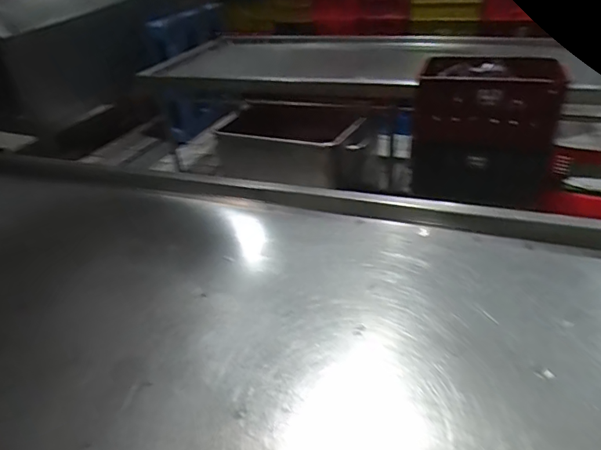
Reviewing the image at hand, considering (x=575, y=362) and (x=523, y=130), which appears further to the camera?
(x=523, y=130)

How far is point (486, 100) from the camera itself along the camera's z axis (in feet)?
5.156

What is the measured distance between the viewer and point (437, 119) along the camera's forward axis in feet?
5.405

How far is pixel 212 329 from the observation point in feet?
2.645

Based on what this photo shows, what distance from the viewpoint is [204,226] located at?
120.9cm

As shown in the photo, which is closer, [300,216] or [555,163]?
[300,216]

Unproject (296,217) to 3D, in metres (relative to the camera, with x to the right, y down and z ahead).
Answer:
(-0.010, -0.020, 1.131)

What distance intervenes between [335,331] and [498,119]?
3.910 feet

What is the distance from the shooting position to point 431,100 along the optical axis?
1.650 metres

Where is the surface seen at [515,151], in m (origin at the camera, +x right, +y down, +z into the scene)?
(0.792, -0.271, 1.633)

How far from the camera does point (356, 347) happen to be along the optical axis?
0.761m

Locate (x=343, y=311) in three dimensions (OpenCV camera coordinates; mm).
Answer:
(81, 163, 837)

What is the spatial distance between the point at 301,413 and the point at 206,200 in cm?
73.0

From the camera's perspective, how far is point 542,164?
1721 mm

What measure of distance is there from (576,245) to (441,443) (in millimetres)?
565

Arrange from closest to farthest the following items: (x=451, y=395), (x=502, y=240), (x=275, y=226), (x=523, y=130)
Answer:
(x=451, y=395)
(x=502, y=240)
(x=275, y=226)
(x=523, y=130)

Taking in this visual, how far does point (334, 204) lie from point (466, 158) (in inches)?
33.07

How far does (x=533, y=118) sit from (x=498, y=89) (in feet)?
0.539

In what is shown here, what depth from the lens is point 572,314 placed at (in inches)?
31.77

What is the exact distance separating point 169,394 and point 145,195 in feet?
2.382

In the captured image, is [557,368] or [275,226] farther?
[275,226]

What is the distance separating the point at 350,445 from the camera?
0.621m

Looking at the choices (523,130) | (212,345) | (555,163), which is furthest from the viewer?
(555,163)
